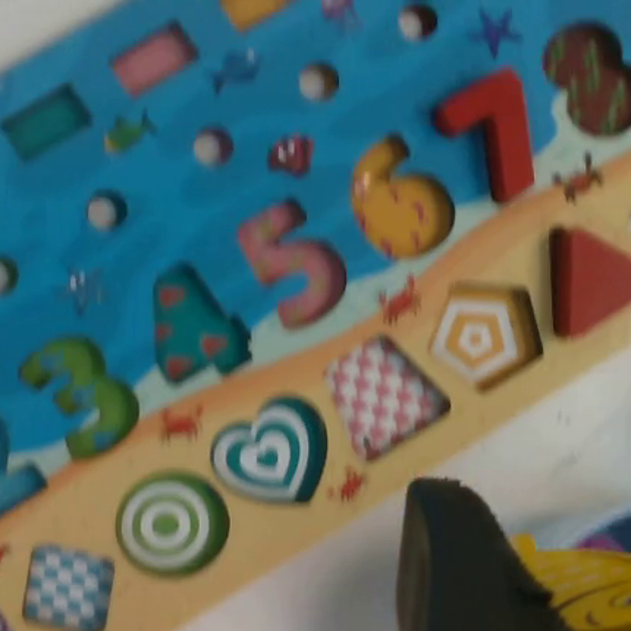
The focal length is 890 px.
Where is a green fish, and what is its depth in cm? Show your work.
Pixel: (123, 132)
Edge pixels: (104, 145), (147, 117)
Size in pixels = sqrt((147 - 104)^2 + (145 - 117)^2) = 51 px
Actual size ≈ 1.7 cm
Depth = focal length * actual size / size in pixels = 890 * 1.7 / 51 = 29.7 cm
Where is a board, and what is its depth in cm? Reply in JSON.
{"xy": [160, 307], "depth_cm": 28.6}
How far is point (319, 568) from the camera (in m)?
0.289
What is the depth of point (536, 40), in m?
0.294
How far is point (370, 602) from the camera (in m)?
0.289
